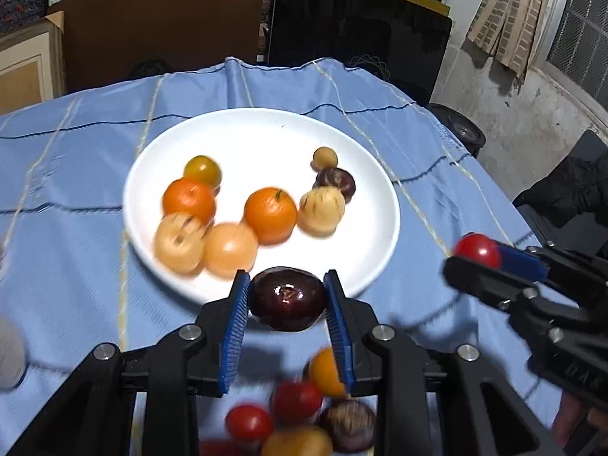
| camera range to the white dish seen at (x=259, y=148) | 332 mm |
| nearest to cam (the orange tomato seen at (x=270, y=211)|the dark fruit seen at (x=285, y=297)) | the dark fruit |
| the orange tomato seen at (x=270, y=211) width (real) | 41 mm |
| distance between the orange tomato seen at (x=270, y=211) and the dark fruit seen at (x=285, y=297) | 128 mm |
